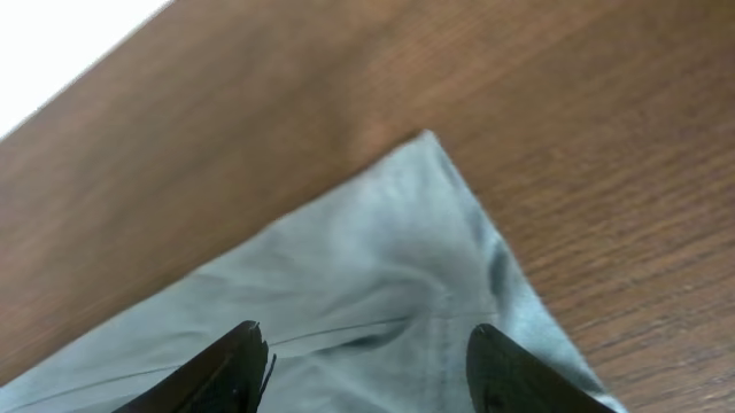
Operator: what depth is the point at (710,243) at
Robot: Roughly 96mm from the viewpoint.
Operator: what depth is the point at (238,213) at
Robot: Roughly 155mm from the viewpoint.
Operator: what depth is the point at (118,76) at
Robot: Roughly 208mm from the viewpoint.
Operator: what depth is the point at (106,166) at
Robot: Roughly 194mm from the viewpoint.
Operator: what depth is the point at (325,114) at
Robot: Roughly 150mm from the viewpoint.
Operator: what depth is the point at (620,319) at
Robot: Roughly 99mm from the viewpoint.
